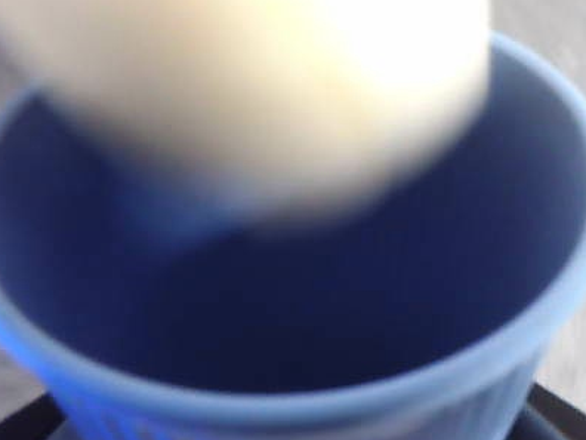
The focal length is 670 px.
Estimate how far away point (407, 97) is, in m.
0.11
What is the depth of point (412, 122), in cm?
10.9
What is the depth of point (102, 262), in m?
0.11
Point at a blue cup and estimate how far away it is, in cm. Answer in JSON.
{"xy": [321, 382], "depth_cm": 15.2}
